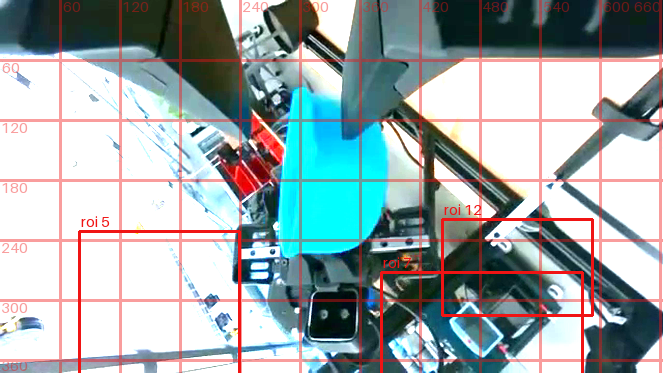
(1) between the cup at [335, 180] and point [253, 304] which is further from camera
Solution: point [253, 304]
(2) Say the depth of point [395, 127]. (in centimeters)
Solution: 80.1cm
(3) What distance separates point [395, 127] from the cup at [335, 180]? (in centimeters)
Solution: 71.5cm
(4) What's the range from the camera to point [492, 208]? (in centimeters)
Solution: 67.8cm
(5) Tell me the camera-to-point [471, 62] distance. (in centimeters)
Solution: 50.0cm
